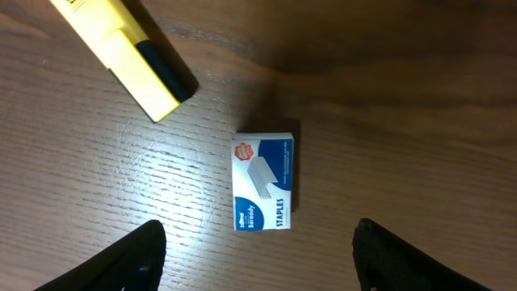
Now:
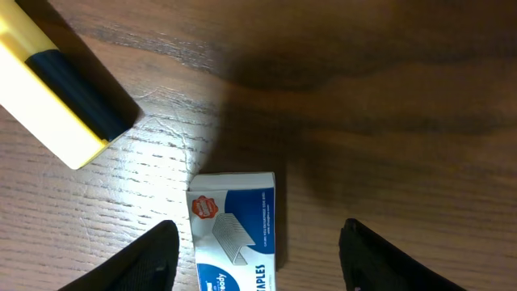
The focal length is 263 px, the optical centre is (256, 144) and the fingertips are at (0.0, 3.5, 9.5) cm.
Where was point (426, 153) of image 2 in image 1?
[399, 122]
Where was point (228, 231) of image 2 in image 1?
[259, 170]
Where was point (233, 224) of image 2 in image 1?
[263, 165]
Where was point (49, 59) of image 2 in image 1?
[148, 45]
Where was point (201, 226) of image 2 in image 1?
[240, 166]
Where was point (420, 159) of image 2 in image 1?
[395, 126]
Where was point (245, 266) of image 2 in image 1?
[269, 199]
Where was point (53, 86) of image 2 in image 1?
[150, 62]
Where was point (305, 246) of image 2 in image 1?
[312, 193]
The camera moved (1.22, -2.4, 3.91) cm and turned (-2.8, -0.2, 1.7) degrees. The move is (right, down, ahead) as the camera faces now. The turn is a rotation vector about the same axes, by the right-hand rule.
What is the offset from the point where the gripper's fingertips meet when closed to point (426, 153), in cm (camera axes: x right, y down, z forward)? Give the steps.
Same point in image 1: (399, 122)
Lens distortion: small
Corrected for the turn = (399, 122) rotated by (2.8, 0.2, -1.7) degrees = (400, 105)
Disparity in y = 105 − 153 = -48 px
Pixels from centre = 105 − 144 = -39 px
Depth = (focal length × move down − pixels from centre × move ahead) ÷ disparity = (263 × (-2.4) − (-39) × 3.91) ÷ (-48) = (-631.2 − (-152.49)) ÷ (-48) = -478.71 ÷ (-48) = 10.0 cm
Right of the camera = (x − centre x) × depth ÷ focal length = (426 − 256) × 10.0 ÷ 263 = 6.5 cm
Down from the camera = (y − centre y) × depth ÷ focal length = (153 − 144) × 10.0 ÷ 263 = 0.3 cm
Offset = (right, down, depth) − fingertips = (6.5, 0.3, 10.0) − (0.0, 3.5, 9.5) = (6.5, -3.2, 0.5) cm
Between the fingers? no
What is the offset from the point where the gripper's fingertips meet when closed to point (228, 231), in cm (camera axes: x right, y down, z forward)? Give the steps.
Same point in image 1: (259, 170)
Lens distortion: small
Corrected for the turn = (259, 170) rotated by (2.8, 0.2, -1.7) degrees = (260, 157)
Disparity in y = 157 − 231 = -74 px
Pixels from centre = 157 − 144 = 13 px
Depth = (focal length × move down − pixels from centre × move ahead) ÷ disparity = (263 × (-2.4) − 13 × 3.91) ÷ (-74) = (-631.2 − 50.83) ÷ (-74) = -682.03 ÷ (-74) = 9.2 cm
Right of the camera = (x − centre x) × depth ÷ focal length = (228 − 256) × 9.2 ÷ 263 = -1.0 cm
Down from the camera = (y − centre y) × depth ÷ focal length = (231 − 144) × 9.2 ÷ 263 = 3.0 cm
Offset = (right, down, depth) − fingertips = (-1.0, 3.0, 9.2) − (0.0, 3.5, 9.5) = (-1.0, -0.5, -0.3) cm
Between the fingers? yes
